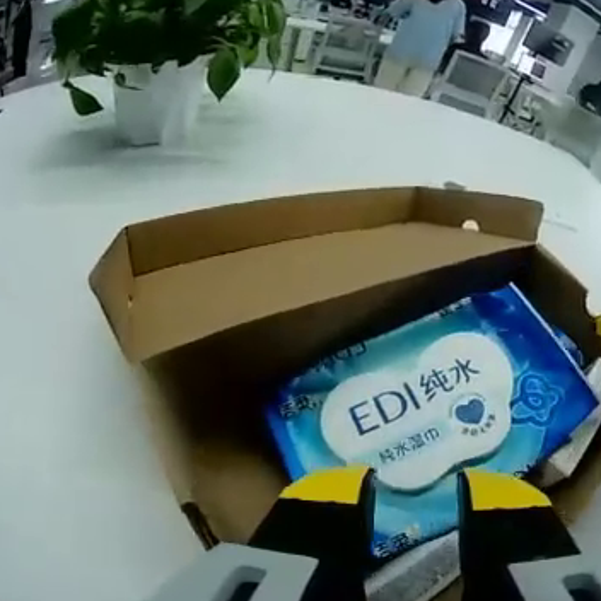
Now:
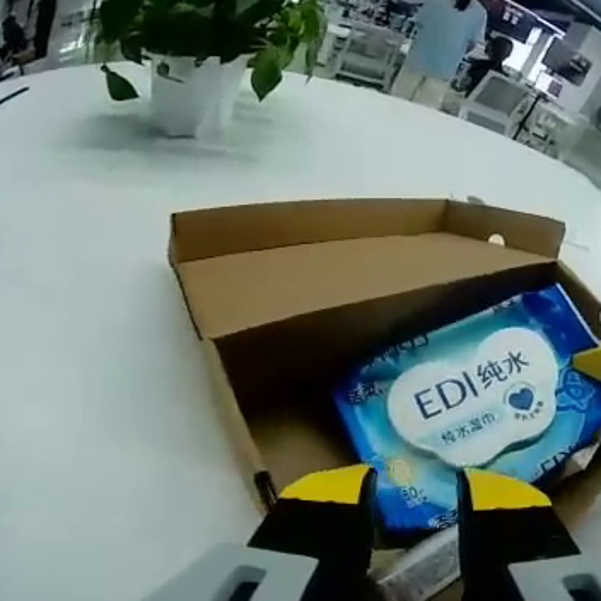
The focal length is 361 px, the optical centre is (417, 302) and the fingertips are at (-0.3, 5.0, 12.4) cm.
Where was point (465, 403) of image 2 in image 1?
[406, 416]
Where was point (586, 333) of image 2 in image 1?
[547, 333]
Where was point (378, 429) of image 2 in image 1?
[310, 446]
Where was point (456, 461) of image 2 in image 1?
[395, 483]
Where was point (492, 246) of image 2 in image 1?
[466, 233]
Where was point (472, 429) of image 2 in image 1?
[412, 446]
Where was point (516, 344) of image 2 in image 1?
[465, 350]
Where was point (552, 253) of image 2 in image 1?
[530, 236]
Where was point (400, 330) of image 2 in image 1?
[344, 336]
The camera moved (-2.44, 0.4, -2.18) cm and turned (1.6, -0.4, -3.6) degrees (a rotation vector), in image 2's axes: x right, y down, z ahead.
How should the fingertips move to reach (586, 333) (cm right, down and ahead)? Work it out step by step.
Match in image 1: (547, 333)
Lens distortion: too large to triangulate
Estimated depth ≈ 22.5 cm
Right of the camera ≈ 11.4 cm
Down from the camera ≈ 2.1 cm
Offset = (right, down, depth) - fingertips = (11.4, 2.1, 22.5) - (-0.3, 5.0, 12.4) = (11.7, -2.9, 10.1) cm
If I closed now, would that point be between the fingertips? no
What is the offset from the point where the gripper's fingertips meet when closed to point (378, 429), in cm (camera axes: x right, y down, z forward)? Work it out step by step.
Match in image 1: (310, 446)
Lens distortion: too large to triangulate
Estimated depth ≈ 19.4 cm
Right of the camera ≈ -2.2 cm
Down from the camera ≈ 7.1 cm
Offset = (right, down, depth) - fingertips = (-2.2, 7.1, 19.4) - (-0.3, 5.0, 12.4) = (-1.9, 2.1, 7.0) cm
If I closed now, would that point be between the fingertips? no
